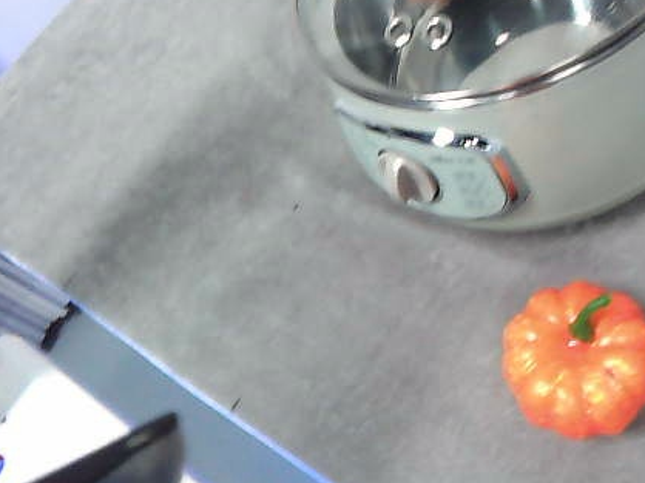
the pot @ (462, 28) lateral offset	26 millimeters right.
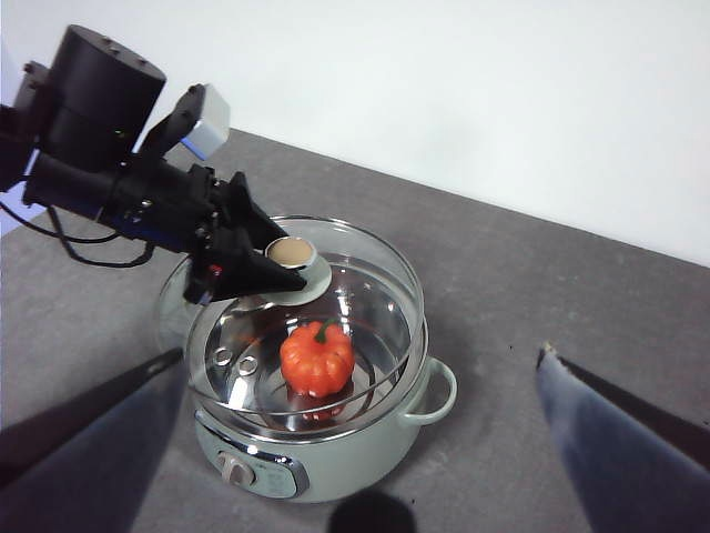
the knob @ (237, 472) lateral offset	109 millimeters left.
